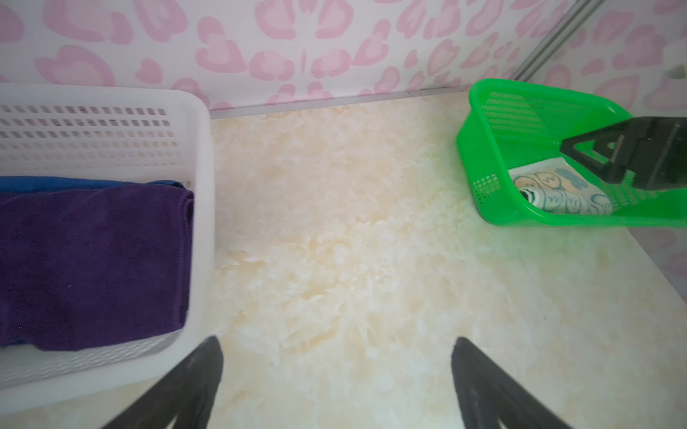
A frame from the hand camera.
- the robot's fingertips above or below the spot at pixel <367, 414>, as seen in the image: above
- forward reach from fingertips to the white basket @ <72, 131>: 24 centimetres
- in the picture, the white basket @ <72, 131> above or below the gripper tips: above
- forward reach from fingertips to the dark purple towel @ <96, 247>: 15 centimetres
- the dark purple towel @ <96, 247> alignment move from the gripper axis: left 24 centimetres; down 5 centimetres
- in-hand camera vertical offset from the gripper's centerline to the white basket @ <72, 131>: up 4 centimetres
